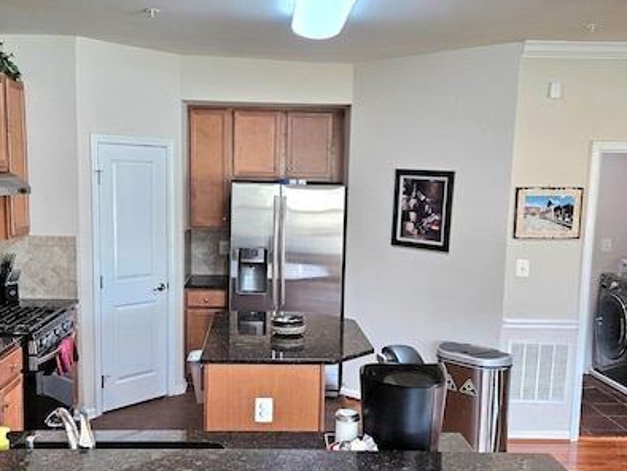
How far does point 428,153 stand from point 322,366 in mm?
2132

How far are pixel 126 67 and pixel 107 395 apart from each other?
2.27 metres

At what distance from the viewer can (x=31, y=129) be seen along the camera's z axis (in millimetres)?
3990

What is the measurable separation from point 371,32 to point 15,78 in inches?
86.4

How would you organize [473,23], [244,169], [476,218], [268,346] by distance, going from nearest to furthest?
[268,346], [473,23], [476,218], [244,169]

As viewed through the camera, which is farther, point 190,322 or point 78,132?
point 190,322

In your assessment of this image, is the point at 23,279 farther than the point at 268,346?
Yes

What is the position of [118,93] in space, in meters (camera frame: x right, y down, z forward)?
(-1.32, -0.96, 4.23)

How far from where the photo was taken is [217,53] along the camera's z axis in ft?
14.9

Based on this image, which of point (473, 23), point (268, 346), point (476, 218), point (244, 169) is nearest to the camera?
point (268, 346)

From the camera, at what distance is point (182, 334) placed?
4861 mm

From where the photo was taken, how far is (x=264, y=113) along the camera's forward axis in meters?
5.02

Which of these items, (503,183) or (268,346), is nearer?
(268,346)

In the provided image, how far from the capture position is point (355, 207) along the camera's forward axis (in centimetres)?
485

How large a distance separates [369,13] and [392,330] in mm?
2299

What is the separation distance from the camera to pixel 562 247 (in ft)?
13.5

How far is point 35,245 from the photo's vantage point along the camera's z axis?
4.04 m

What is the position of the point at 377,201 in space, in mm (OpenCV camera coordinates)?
(476, -252, 4712)

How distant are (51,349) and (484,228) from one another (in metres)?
2.75

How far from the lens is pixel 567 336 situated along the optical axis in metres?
4.15

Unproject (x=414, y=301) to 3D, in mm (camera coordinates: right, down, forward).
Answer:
(721, 477, 4516)

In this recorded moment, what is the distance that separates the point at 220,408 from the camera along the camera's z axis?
277cm

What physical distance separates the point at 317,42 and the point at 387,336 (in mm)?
2152
